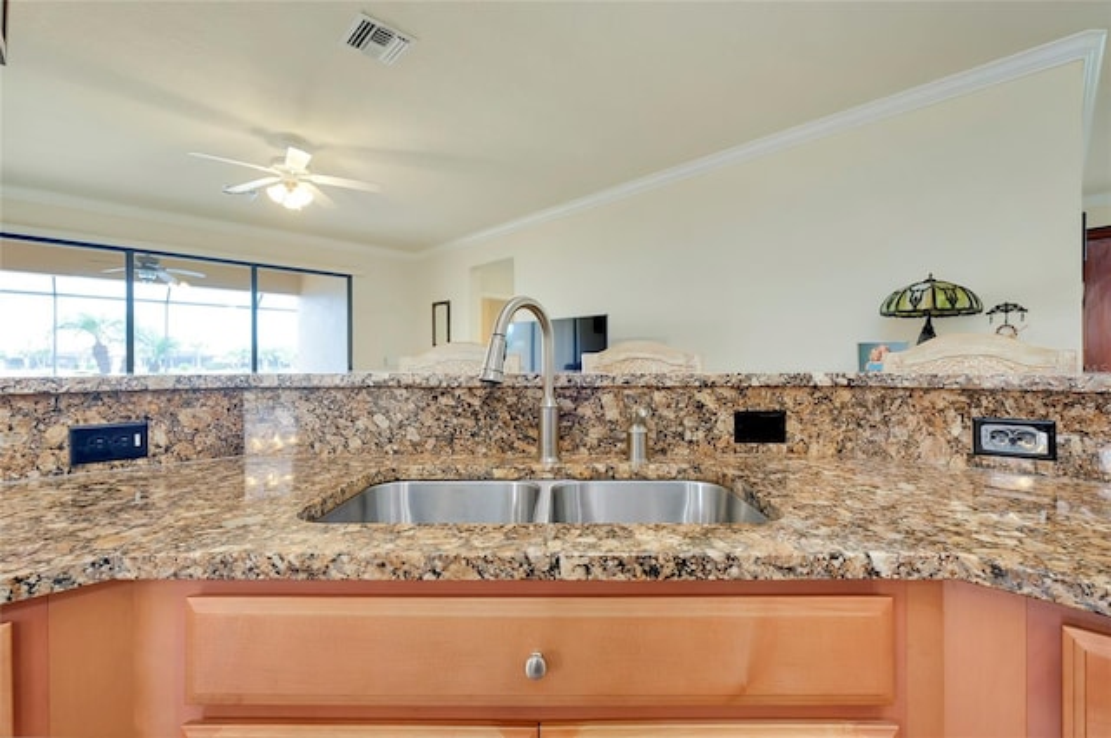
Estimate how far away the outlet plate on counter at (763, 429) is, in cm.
111.7
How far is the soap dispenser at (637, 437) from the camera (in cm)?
106.2
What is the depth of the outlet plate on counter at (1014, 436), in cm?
94.9
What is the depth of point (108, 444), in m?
0.99
